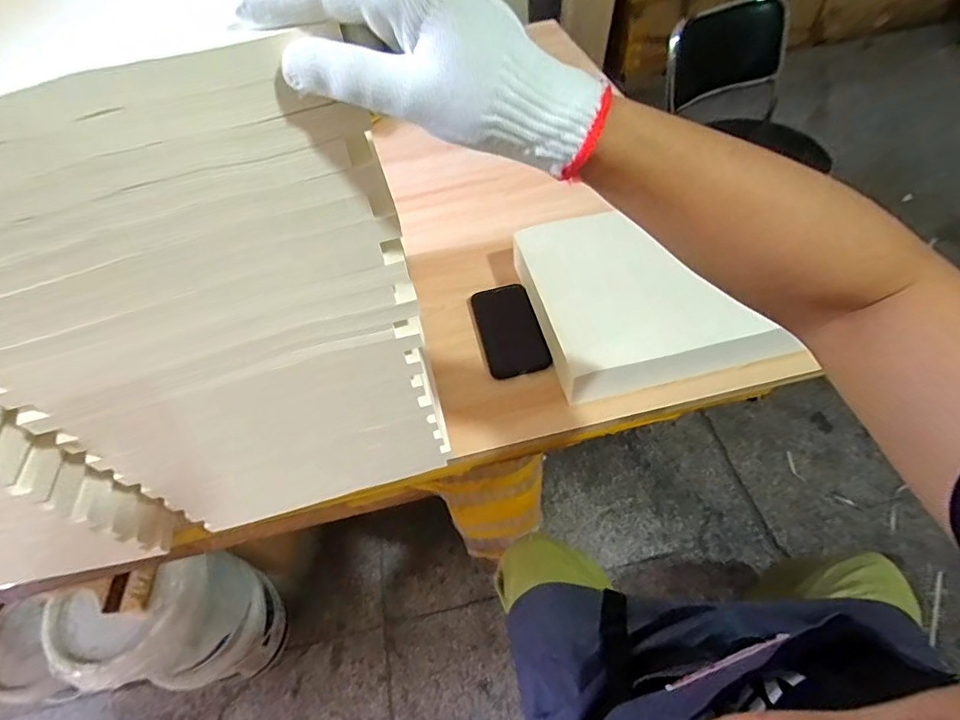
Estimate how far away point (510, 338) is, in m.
0.629
